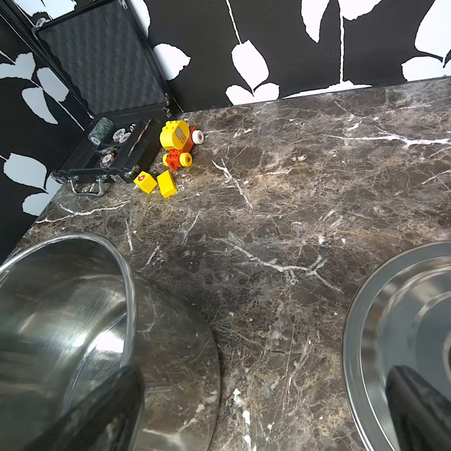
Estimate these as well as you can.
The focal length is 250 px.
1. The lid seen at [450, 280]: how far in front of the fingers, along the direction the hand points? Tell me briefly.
About 16.6 cm.
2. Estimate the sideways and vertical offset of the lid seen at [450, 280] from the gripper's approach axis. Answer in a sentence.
The alignment correction needed for the lid seen at [450, 280] in the gripper's frame is 20.8 cm to the right and 8.1 cm down.
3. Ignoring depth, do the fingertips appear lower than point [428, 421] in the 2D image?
No.
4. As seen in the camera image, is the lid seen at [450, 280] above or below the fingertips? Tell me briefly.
In the camera image, the lid seen at [450, 280] is above the fingertips.
